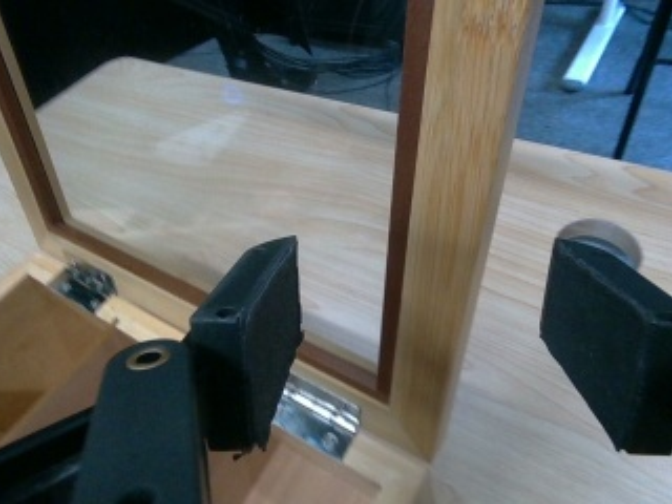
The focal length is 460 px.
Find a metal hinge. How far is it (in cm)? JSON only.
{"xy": [322, 414], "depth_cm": 16.6}
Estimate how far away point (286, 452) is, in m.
0.222
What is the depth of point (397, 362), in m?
0.137
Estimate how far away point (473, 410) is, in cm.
23.1
